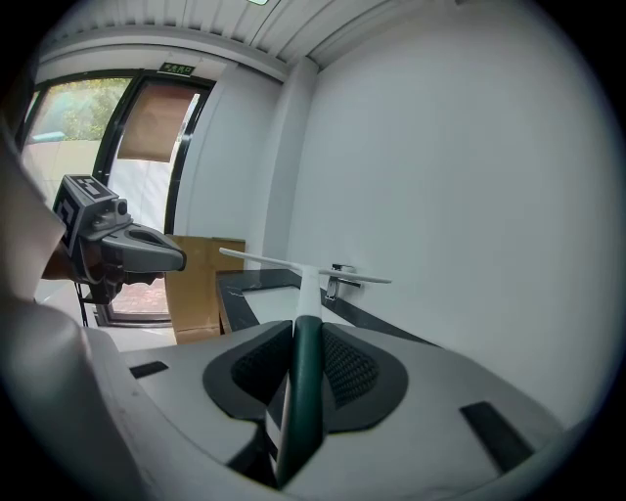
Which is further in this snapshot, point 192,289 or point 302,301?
point 192,289

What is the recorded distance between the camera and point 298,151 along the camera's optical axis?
3.089 ft

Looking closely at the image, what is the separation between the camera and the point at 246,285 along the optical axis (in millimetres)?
681

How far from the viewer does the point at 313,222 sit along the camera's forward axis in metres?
0.85

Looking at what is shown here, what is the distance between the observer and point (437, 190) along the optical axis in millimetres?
379

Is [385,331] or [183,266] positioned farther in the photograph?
[385,331]

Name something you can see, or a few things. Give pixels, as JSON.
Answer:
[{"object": "white blade", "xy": [278, 261]}]

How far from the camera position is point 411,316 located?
1.432 feet

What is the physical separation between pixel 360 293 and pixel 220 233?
1088 millimetres

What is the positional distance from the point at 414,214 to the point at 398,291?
10.85 inches

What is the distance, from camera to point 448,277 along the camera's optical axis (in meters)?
0.36

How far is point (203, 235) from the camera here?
3.201ft

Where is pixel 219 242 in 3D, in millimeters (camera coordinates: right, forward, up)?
(-743, 1044, 64)

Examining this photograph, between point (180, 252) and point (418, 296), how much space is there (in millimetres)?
614

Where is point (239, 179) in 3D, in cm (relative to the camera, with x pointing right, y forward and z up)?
(-59.8, 103.7, 56.4)

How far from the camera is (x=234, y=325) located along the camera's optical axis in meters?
0.38

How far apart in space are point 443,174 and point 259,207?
1.03m

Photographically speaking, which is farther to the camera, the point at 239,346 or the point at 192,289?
the point at 192,289
